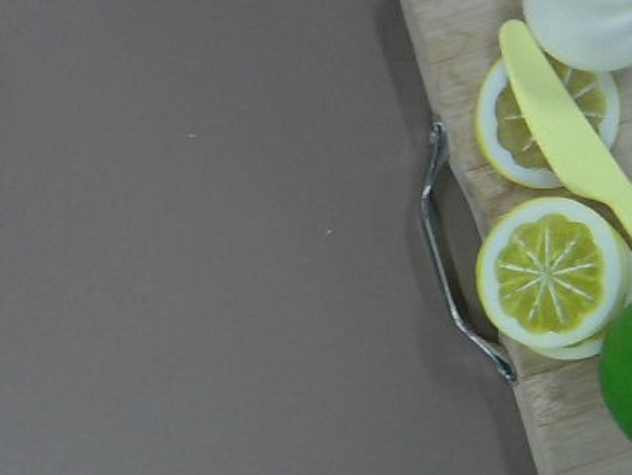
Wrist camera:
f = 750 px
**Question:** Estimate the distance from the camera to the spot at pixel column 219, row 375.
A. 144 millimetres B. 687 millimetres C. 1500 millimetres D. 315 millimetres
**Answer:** D. 315 millimetres

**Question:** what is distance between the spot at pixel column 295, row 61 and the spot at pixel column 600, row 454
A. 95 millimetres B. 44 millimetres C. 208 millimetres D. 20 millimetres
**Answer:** C. 208 millimetres

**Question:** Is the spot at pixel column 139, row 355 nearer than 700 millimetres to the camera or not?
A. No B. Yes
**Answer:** B. Yes

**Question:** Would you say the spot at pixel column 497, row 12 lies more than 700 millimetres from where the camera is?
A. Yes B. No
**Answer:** B. No

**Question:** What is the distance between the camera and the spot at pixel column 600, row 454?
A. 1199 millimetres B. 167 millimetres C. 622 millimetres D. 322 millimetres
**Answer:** D. 322 millimetres

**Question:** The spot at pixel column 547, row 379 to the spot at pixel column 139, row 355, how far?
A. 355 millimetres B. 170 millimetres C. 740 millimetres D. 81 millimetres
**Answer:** B. 170 millimetres

